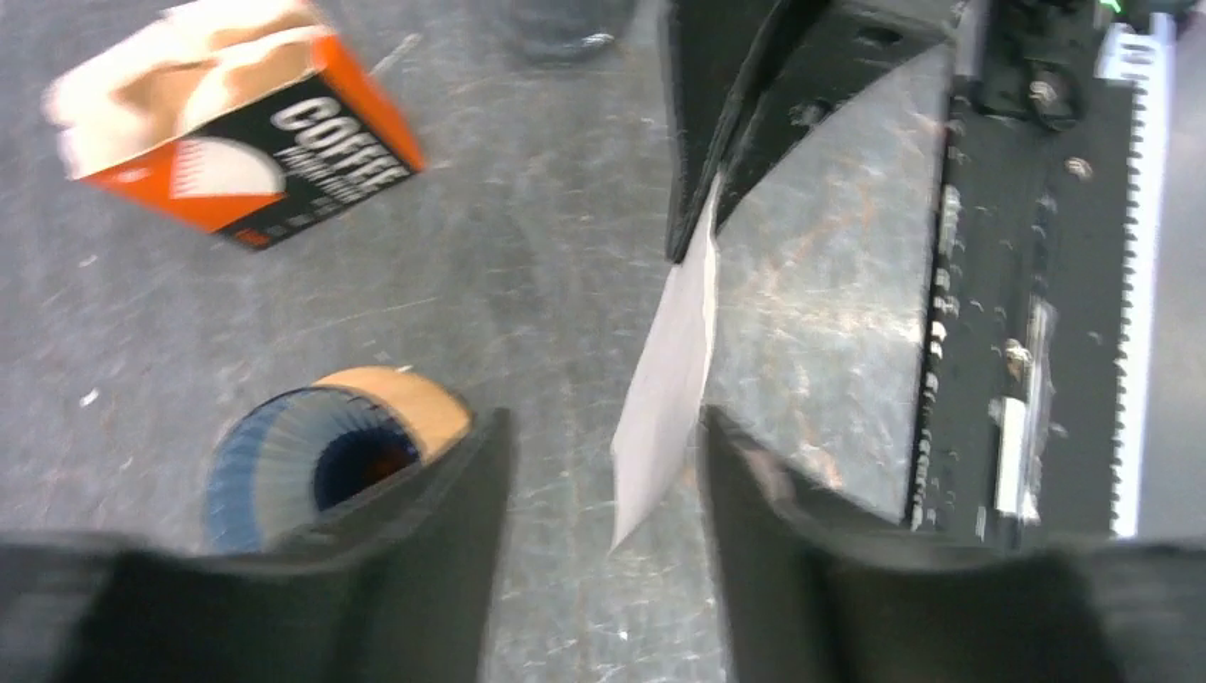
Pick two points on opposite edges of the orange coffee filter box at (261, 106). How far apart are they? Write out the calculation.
Physical span ≈ 14.2 cm
Opposite edges: (103, 187), (353, 60)
Span in the image = √((353 - 103)² + (187 - 60)²) = 280 px
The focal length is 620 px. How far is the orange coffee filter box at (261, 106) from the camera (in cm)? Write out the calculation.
Distance from the camera = focal length × physical span / span in the image = 620 × 14.2 / 280 = 31.4 cm
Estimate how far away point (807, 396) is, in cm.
39.1
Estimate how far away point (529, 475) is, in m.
0.40
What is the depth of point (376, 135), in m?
0.36
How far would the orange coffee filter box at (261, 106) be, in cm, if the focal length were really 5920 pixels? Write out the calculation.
Distance from the camera = focal length × physical span / span in the image = 5920 × 14.2 / 280 = 300.2 cm
